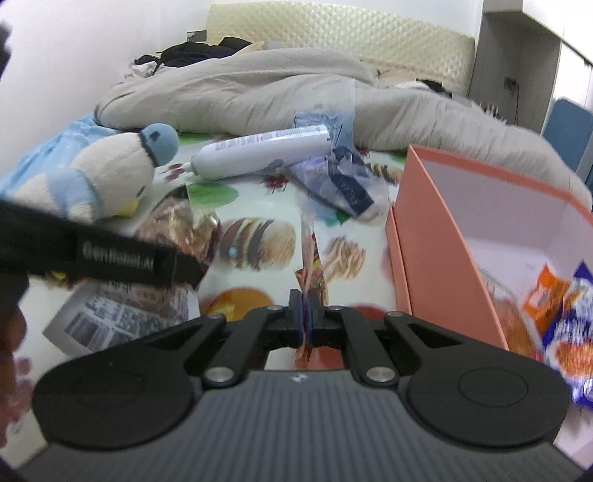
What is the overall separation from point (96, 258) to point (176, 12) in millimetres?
2270

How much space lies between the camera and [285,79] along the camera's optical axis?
59.4 centimetres

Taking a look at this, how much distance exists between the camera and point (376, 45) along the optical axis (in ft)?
4.61

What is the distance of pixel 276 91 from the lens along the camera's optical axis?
558 millimetres

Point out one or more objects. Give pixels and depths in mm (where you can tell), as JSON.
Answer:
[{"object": "orange box", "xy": [445, 237], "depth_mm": 172}, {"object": "thin red-orange snack wrapper", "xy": [310, 260]}, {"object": "grey quilt", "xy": [259, 85], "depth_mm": 585}]

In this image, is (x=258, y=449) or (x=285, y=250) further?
(x=285, y=250)

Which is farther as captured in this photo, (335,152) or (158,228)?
(335,152)

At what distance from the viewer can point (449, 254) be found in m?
0.16

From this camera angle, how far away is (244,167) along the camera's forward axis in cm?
40.5

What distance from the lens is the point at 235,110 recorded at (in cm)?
53.6

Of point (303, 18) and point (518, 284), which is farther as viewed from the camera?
point (303, 18)

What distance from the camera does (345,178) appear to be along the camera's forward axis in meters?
0.36

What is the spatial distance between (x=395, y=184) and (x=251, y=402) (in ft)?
1.50

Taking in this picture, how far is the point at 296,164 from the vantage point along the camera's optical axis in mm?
417

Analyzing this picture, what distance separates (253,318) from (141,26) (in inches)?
85.31

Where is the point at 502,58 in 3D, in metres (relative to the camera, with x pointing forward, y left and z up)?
(1.245, -1.405, 1.197)

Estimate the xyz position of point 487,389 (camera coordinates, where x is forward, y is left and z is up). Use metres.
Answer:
(0.043, -0.041, -0.035)

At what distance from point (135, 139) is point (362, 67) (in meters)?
0.76
